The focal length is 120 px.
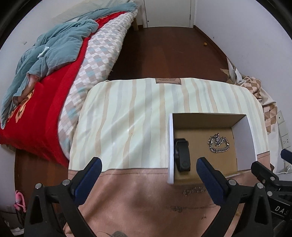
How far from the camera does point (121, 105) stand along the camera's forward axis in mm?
302

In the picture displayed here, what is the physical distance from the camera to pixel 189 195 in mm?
188

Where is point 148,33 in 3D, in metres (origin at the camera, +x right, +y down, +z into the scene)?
(0.024, -1.354, 1.477)

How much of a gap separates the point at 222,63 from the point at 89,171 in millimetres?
1519

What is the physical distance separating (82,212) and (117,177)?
13.4 cm

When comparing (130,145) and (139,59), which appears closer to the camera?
(130,145)

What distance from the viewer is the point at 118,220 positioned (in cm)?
17.3

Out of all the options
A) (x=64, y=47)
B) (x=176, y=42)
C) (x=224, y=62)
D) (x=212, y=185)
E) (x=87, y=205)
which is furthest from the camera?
(x=176, y=42)

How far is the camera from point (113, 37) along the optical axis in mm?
543

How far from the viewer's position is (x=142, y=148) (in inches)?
9.34

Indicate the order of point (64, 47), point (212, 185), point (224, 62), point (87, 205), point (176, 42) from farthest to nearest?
point (176, 42), point (224, 62), point (64, 47), point (87, 205), point (212, 185)

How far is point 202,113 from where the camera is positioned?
0.635ft

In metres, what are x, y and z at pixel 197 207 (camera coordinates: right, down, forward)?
(0.109, 0.188, 0.171)

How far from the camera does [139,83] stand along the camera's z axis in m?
0.335

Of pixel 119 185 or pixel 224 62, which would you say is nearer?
pixel 119 185

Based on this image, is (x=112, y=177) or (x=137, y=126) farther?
(x=137, y=126)

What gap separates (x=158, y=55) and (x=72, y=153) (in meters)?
1.237

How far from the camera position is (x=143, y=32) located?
1.525m

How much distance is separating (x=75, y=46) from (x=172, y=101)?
1.727 ft

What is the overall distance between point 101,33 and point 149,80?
567 mm

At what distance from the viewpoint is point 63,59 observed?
37.4cm

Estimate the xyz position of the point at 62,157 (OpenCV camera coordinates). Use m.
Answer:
(-0.264, 0.118, 0.278)

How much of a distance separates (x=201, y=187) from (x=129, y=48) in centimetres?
154.8
